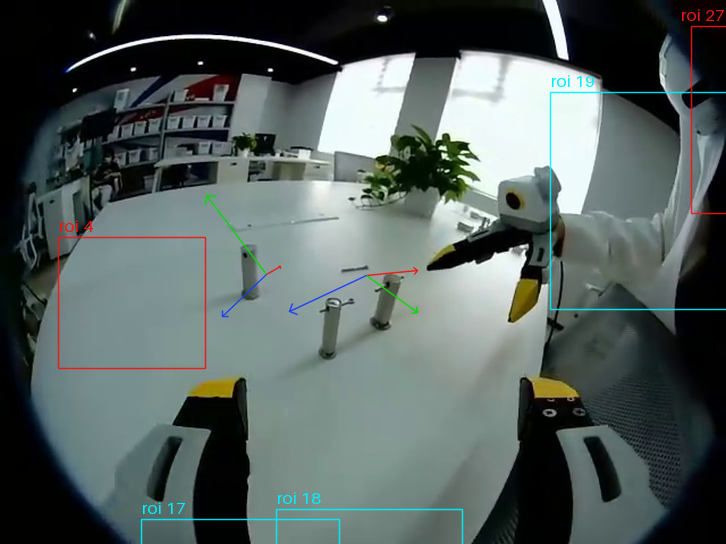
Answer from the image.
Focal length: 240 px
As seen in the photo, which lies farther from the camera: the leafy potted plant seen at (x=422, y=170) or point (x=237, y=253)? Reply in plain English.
The leafy potted plant seen at (x=422, y=170) is further.
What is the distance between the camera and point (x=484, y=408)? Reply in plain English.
Its depth is about 0.200 metres.
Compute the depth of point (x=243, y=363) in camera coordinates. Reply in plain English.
Point (x=243, y=363) sits about 0.185 metres away.
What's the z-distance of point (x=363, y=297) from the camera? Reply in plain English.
I'd say 0.333 metres.
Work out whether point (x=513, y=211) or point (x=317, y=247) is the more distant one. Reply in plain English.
Point (x=317, y=247).
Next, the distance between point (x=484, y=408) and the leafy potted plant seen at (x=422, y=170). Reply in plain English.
Estimated: 0.825 metres.
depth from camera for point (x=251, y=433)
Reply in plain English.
Somewhere near 0.131 metres.
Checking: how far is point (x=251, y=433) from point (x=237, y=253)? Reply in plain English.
About 0.306 metres.
